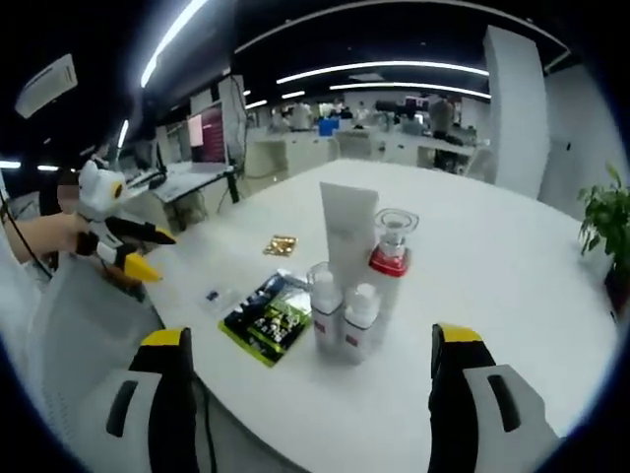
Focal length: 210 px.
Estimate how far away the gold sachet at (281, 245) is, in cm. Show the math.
Physical size ≈ 6.3 cm
Edge pixels: (267, 244), (294, 247)
Size in pixels = sqrt((294 - 267)^2 + (247 - 244)^2) = 27 px
Distance = focal length * physical size / size in pixels = 210 * 6.3 / 27 = 49.0 cm
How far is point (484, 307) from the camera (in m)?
0.239
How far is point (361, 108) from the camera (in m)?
4.160
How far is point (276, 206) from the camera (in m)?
0.659
